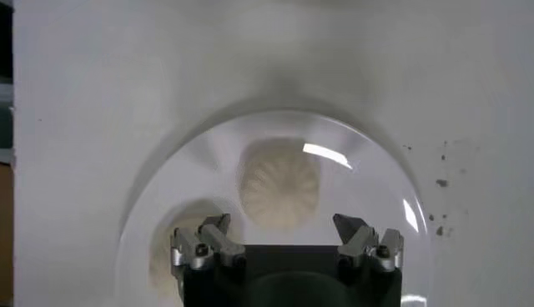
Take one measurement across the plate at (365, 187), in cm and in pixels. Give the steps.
Real size ≈ 29.6 cm
Edge pixels: (132, 209), (420, 208)
Apparent size = √((420 − 132)² + (209 − 208)²) = 288 px
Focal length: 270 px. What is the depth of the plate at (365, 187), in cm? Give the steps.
Depth = focal length × real size ÷ apparent size = 270 × 29.6 ÷ 288 = 27.8 cm
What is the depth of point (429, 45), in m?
0.311
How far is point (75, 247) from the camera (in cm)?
26.4
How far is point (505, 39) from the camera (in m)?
0.322
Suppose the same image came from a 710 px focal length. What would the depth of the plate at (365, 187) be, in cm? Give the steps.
Depth = focal length × real size ÷ apparent size = 710 × 29.6 ÷ 288 = 73.0 cm
